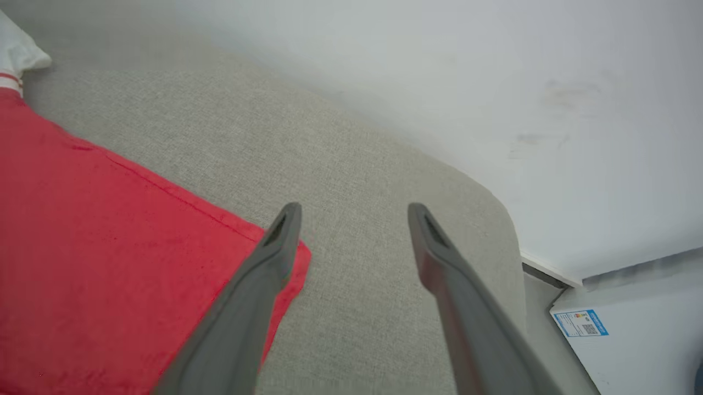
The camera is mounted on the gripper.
Does this frame include the white wall? (Y/N)
=> Y
Tell me the distance from the viewpoint to the spot at (265, 302). Reply in plain English.
=> The depth at the spot at (265, 302) is 7.4 cm.
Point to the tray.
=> I don't see the tray anywhere in the frame.
Give a pixel on the blue label, and its distance along the optical axis in cm.
=> (581, 323), 70.5 cm
Let me know the depth of the spot at (144, 260). Reply in plain English.
=> The spot at (144, 260) lies at roughly 19.3 cm from the camera.
